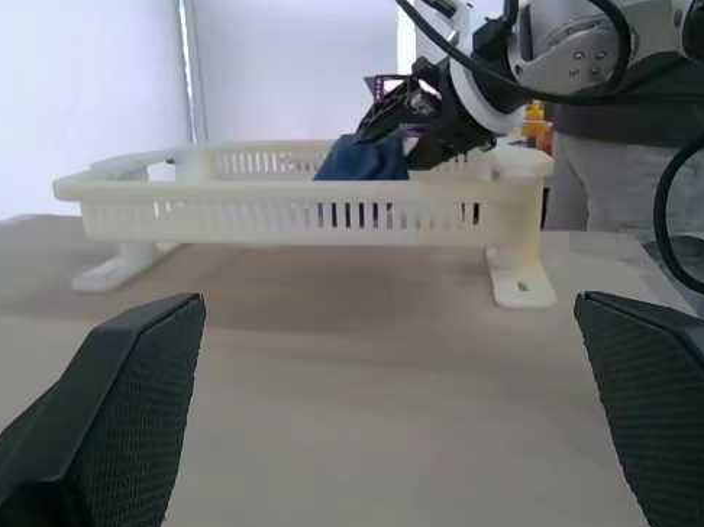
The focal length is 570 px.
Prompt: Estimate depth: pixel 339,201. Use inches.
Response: I'd estimate 14.9 in.

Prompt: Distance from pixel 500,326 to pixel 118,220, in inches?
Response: They're about 11.3 in apart.

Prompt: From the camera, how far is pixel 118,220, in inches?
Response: Roughly 16.6 in from the viewpoint.

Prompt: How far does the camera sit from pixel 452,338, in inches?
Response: Depth: 14.5 in.

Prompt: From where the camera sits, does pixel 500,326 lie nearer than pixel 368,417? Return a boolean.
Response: false

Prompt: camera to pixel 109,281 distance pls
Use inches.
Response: Roughly 19.1 in from the viewpoint.

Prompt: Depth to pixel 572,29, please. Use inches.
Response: 12.2 in from the camera.

